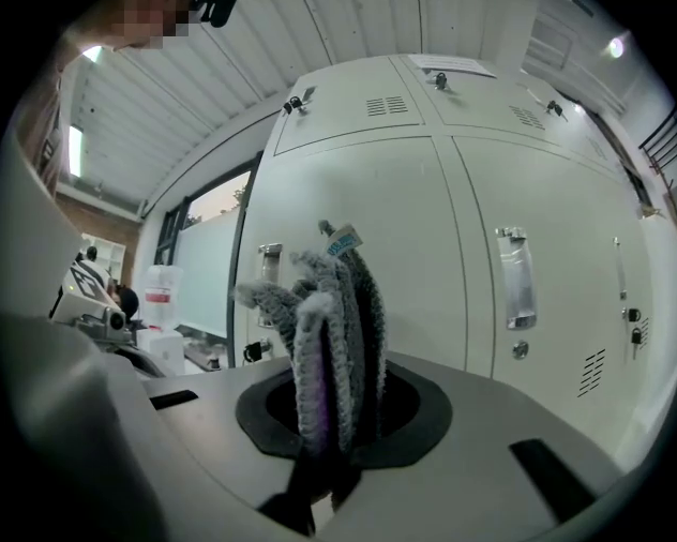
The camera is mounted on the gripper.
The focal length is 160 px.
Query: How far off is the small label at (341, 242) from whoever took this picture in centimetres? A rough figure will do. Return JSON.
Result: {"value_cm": 8}
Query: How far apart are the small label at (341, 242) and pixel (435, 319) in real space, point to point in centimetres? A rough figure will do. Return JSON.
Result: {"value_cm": 12}
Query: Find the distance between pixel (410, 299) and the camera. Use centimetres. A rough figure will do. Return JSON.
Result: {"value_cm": 15}
